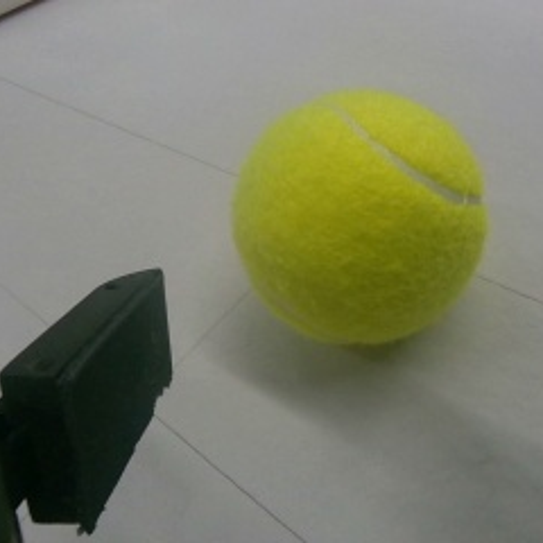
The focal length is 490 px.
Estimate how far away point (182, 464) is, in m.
0.130
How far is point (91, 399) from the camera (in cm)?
6.8
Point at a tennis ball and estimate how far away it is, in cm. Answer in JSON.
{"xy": [363, 220], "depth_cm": 10.4}
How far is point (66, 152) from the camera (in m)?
0.240
